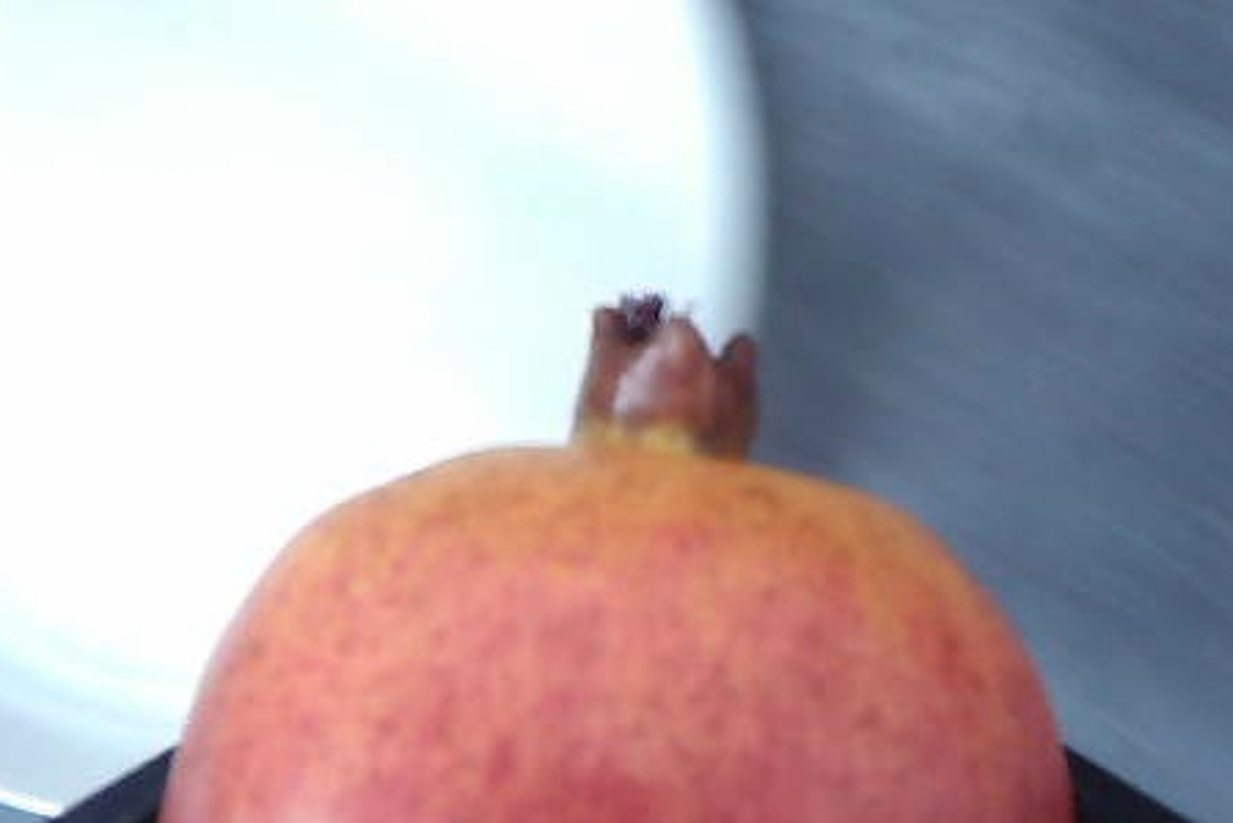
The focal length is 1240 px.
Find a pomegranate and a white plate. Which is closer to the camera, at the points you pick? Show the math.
Pomegranate: pixel (623, 799), depth ≈ 7.9 cm
White plate: pixel (188, 180), depth ≈ 22.2 cm
Compare the depths: 7.9 < 22.2
Answer: pomegranate
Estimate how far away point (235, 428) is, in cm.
22.3
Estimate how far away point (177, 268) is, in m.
0.22
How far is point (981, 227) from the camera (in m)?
0.20
